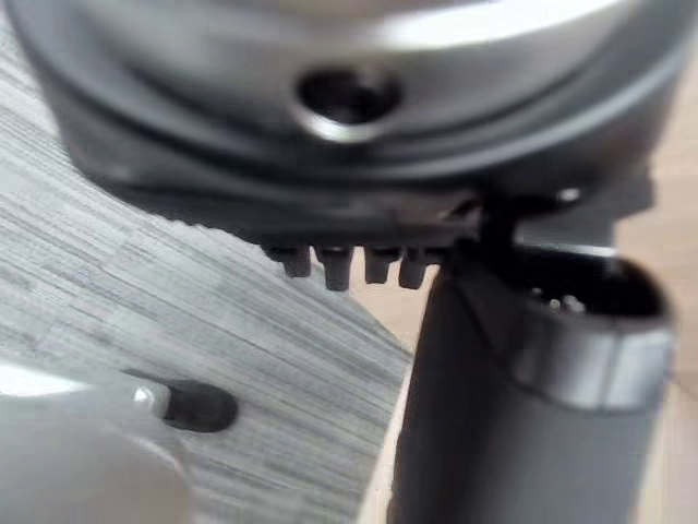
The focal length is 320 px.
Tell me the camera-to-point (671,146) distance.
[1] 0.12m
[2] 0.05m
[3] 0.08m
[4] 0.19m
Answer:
[4] 0.19m
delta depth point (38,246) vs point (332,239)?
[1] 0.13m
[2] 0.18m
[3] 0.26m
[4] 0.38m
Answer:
[4] 0.38m
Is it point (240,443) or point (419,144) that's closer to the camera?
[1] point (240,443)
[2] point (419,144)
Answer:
[2] point (419,144)
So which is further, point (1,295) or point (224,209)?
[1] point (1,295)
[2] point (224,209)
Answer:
[1] point (1,295)
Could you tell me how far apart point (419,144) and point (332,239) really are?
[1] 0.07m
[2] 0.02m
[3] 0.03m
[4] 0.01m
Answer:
[3] 0.03m
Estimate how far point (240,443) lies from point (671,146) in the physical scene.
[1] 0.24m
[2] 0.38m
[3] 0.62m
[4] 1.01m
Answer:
[3] 0.62m
